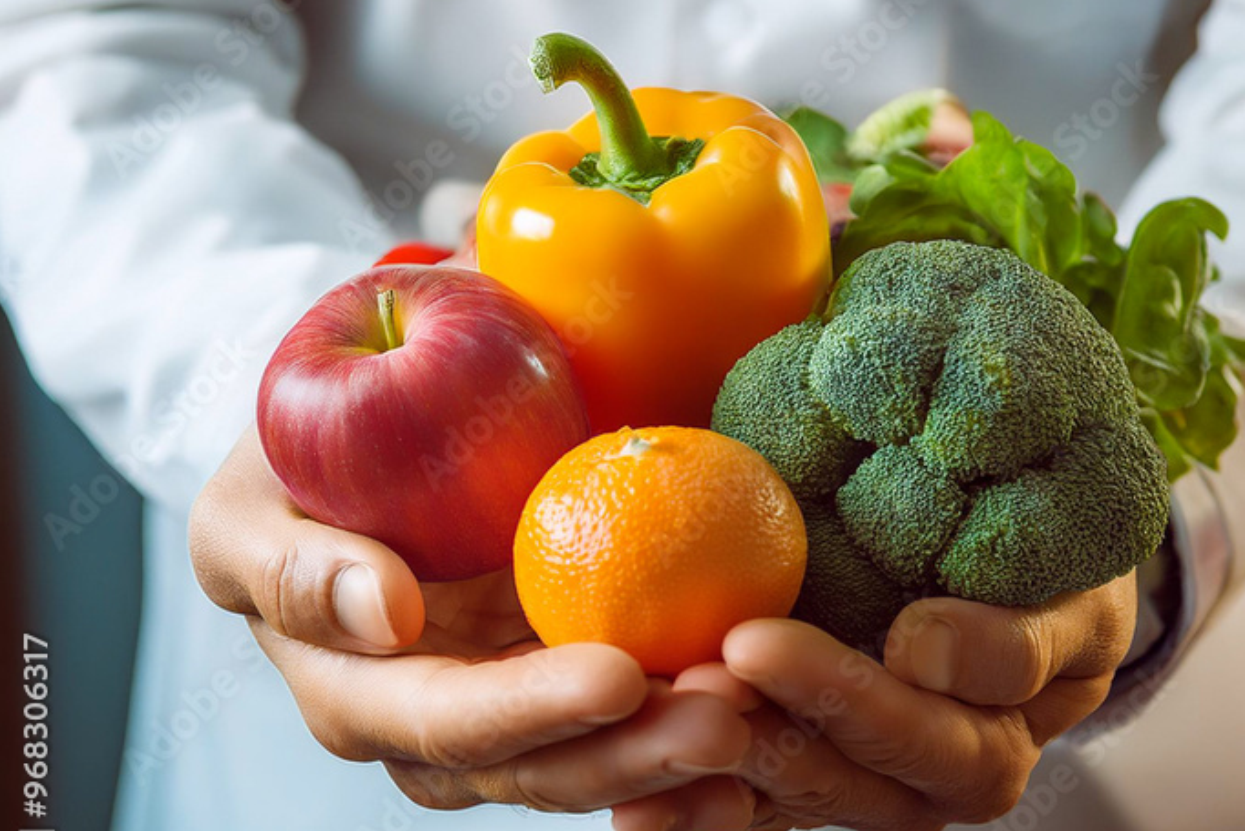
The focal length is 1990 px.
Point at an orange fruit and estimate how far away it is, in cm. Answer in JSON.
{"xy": [659, 543], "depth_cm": 44.6}
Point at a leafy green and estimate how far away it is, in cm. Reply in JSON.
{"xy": [1067, 252], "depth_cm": 55.6}
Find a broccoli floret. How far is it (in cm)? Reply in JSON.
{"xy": [952, 439], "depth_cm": 46.9}
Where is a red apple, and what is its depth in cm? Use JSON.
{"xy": [420, 413], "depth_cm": 48.1}
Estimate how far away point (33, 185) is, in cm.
67.3
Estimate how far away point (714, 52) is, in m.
0.699
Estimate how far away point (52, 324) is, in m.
0.662
